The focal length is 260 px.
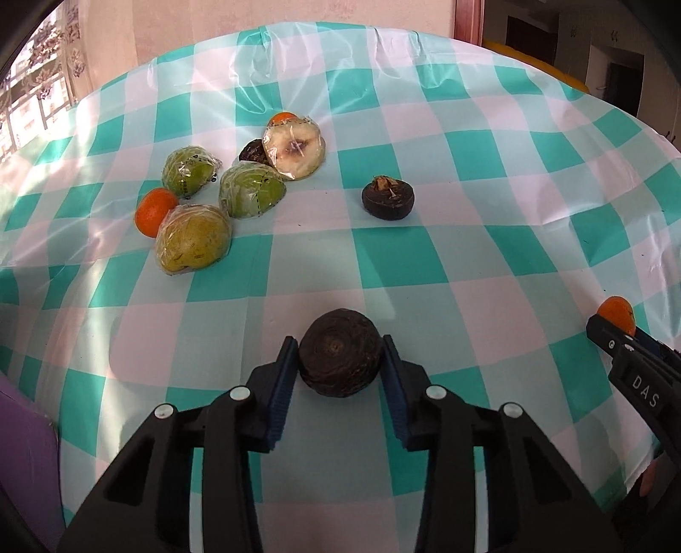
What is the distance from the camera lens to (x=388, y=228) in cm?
19.0

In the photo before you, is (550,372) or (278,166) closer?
(550,372)

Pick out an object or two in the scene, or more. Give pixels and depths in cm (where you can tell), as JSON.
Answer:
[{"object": "checked tablecloth", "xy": [400, 264], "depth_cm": 16.7}, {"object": "dark round fruit", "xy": [339, 358], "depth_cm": 10.5}, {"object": "film-wrapped green fruits", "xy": [194, 243]}]

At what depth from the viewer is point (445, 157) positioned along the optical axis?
0.742 ft

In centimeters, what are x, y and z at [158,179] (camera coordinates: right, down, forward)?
(-20.8, -11.5, 23.4)

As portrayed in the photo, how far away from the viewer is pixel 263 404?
0.074m

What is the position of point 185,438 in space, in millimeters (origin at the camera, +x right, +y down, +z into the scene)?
(-49, 50, 61)

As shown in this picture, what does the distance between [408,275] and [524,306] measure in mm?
85

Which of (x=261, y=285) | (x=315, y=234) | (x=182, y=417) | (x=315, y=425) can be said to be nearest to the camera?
(x=182, y=417)

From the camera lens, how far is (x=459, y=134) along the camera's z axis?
22.4cm

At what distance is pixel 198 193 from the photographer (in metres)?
0.232

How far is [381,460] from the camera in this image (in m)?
0.095

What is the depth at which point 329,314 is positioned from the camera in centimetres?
12.0

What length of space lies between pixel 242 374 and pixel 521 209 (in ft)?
0.878

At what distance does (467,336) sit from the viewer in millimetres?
133

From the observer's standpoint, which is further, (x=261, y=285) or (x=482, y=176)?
(x=482, y=176)

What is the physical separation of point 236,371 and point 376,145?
0.784 ft
